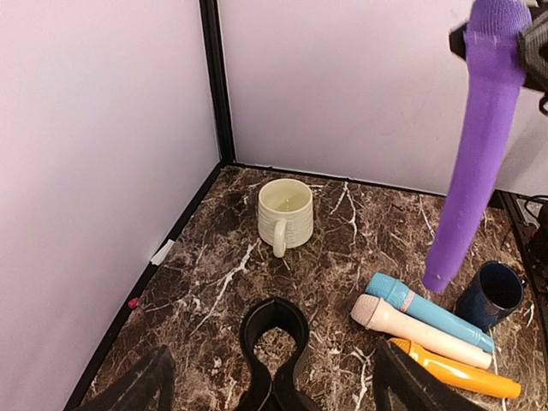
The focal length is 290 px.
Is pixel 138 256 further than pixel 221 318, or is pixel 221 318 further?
pixel 138 256

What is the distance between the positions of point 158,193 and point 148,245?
98mm

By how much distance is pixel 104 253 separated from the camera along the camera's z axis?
0.405 meters

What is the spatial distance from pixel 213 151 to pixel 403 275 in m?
0.522

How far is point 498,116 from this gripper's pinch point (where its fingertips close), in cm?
18.3

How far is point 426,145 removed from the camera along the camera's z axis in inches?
23.76

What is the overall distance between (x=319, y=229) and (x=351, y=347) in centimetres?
23.4

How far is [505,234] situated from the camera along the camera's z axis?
49.3 centimetres

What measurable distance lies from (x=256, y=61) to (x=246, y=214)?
341 millimetres

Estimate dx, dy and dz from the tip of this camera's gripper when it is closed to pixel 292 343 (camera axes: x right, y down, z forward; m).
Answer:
(0.034, 0.140, 0.292)

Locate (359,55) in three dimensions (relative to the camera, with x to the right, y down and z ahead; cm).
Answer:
(18.9, -30.9, 52.6)

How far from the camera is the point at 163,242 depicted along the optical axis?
22.17 inches

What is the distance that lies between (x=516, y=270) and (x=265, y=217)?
51.1cm

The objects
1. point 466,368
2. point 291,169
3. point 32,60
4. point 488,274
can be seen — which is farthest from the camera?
point 291,169

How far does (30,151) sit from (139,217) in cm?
24.4

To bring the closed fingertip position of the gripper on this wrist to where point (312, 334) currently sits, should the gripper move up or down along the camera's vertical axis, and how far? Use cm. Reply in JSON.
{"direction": "down", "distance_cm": 13.0}

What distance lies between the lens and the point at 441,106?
0.533 m

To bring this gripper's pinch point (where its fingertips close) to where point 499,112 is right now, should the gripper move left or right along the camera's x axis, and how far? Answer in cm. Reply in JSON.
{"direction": "right", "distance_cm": 14.0}

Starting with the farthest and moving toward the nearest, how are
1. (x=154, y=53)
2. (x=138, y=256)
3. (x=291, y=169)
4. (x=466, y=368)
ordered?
(x=291, y=169) → (x=138, y=256) → (x=154, y=53) → (x=466, y=368)

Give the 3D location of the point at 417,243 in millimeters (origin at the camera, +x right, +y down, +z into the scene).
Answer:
(284, 70, 502)

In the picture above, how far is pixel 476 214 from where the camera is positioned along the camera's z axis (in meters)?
0.175

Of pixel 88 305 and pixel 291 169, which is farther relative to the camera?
pixel 291 169

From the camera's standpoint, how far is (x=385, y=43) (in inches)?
19.36

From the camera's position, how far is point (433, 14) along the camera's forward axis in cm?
41.6

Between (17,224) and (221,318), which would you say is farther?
(221,318)

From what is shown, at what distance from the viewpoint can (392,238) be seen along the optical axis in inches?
20.32

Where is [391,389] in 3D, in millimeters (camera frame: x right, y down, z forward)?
(39, 57, 74)
